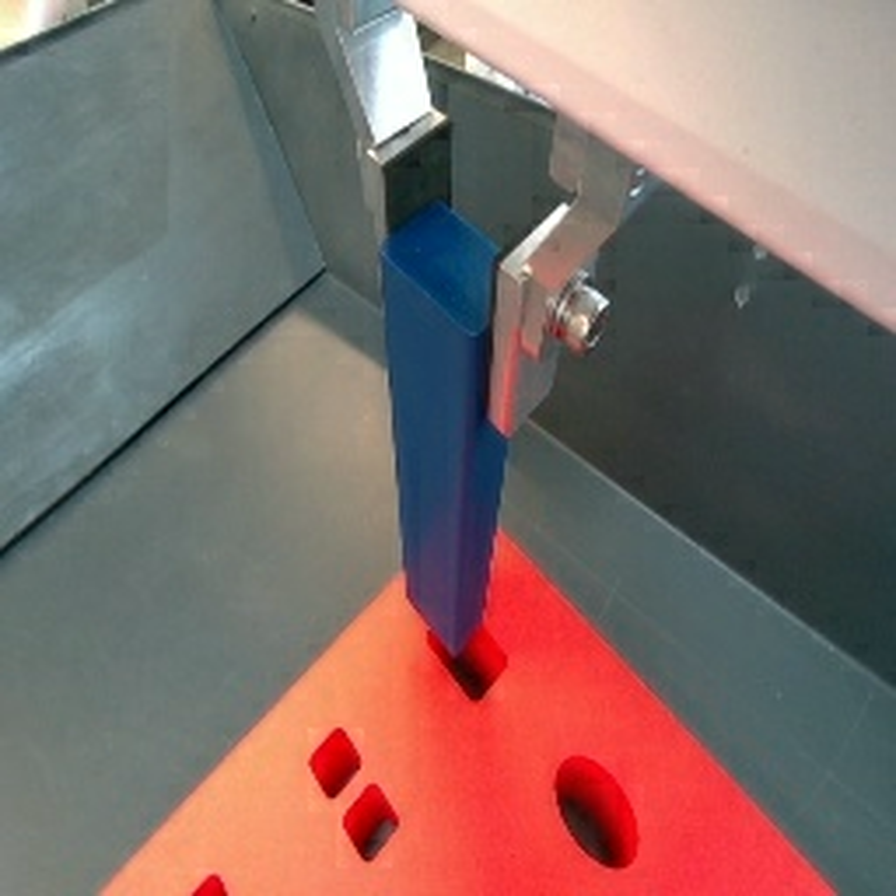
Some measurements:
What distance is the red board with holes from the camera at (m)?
About 0.236 metres
